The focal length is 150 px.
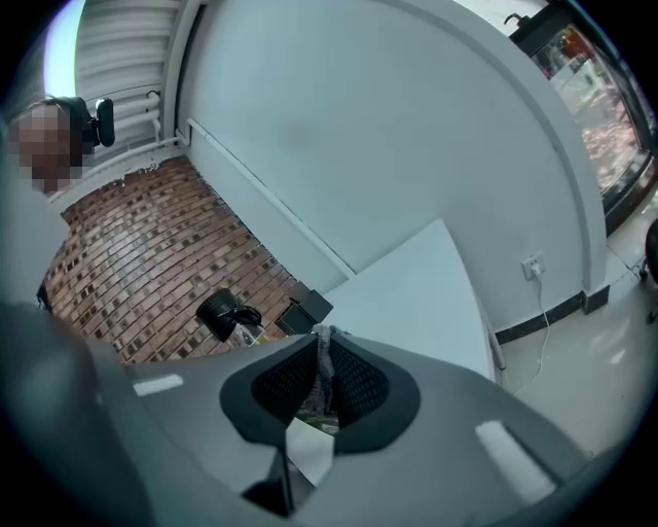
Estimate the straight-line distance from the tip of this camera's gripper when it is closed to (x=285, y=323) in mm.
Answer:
434

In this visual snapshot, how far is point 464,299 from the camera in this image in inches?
6.27

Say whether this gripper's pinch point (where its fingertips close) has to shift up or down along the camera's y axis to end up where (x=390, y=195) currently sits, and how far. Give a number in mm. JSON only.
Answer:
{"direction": "up", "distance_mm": 255}

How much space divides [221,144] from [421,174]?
1031 millimetres

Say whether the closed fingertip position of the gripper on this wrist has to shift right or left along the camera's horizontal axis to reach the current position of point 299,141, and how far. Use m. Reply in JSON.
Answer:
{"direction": "left", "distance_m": 0.097}

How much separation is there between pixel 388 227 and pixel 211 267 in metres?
0.897

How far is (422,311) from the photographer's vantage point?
211 millimetres

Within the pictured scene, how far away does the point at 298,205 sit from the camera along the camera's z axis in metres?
0.659

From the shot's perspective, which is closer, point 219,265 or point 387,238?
point 387,238

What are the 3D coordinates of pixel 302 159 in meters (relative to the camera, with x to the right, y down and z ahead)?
(-0.095, -0.380, 0.525)

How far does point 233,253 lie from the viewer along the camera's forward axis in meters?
0.848

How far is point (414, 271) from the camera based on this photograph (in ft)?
1.030

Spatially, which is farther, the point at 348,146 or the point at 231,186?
the point at 231,186

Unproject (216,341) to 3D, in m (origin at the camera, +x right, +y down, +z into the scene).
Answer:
(-0.535, 0.393, 0.599)

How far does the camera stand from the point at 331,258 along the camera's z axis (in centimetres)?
70.6

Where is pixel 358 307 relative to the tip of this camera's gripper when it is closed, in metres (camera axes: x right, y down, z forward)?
(0.088, 0.076, 0.295)

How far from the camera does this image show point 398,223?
0.485 meters

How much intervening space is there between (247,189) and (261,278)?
1.690ft

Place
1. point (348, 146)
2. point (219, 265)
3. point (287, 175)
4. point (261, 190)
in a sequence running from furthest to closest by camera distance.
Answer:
point (219, 265), point (261, 190), point (287, 175), point (348, 146)

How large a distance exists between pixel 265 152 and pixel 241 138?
204 mm

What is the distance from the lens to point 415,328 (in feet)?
0.640

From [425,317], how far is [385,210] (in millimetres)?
383

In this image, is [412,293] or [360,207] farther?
[360,207]

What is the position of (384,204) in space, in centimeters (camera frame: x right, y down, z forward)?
(18.3, -18.0, 47.6)

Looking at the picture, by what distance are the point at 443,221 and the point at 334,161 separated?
40.2 cm

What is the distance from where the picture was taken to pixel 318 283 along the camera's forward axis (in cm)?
88.6

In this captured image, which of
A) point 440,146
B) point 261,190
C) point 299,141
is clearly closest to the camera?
point 440,146
